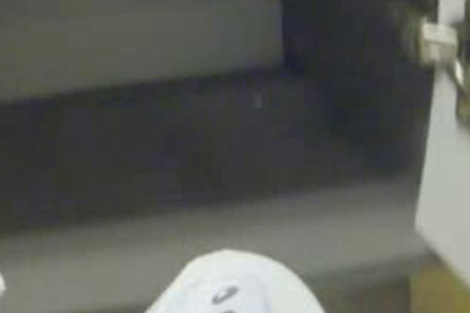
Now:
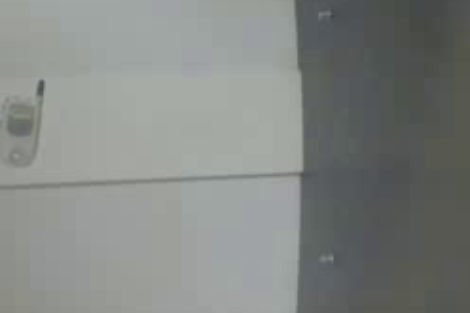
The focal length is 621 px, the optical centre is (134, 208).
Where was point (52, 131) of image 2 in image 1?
out of view
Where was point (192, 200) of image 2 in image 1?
out of view
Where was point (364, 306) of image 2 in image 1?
out of view
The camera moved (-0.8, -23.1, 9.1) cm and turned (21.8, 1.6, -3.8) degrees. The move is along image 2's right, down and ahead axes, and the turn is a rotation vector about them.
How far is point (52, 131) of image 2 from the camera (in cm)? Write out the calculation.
In image 1: out of view, so can't triangulate
Depth: about 35.7 cm
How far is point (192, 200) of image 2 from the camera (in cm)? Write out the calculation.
In image 1: out of view, so can't triangulate
Depth: about 37.1 cm
